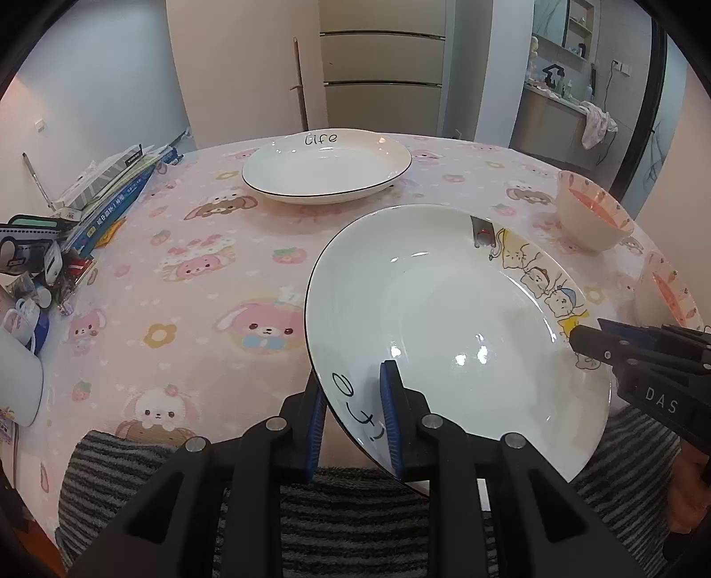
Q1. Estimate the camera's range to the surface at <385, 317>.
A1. about 16.3 cm

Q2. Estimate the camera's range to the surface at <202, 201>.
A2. about 29.6 cm

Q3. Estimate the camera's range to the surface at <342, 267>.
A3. about 15.7 cm

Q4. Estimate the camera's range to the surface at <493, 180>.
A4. about 31.7 cm

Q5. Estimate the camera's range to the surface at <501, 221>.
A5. about 25.8 cm

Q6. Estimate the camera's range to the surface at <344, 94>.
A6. about 91.1 cm

